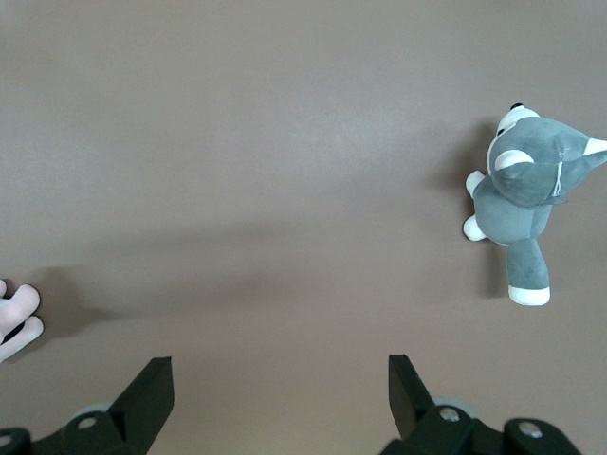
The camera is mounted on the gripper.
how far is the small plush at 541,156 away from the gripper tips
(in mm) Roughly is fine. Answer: Approximately 416 mm
